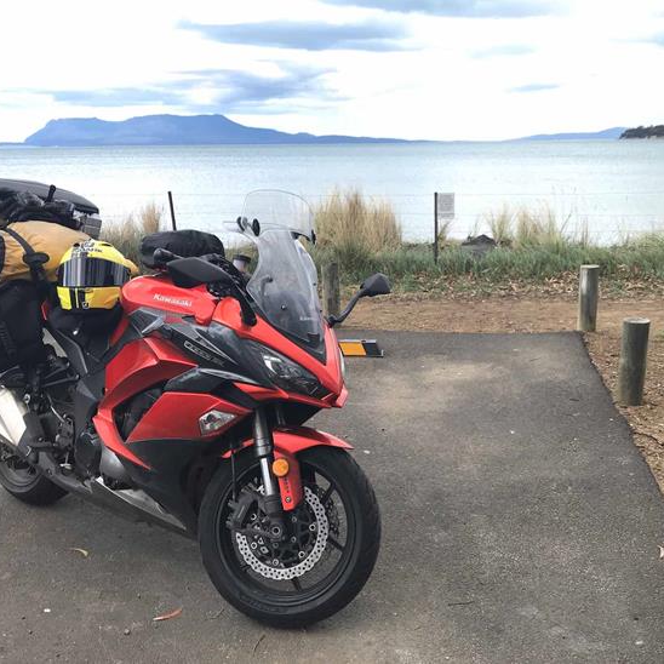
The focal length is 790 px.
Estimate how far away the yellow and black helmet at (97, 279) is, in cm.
318.2
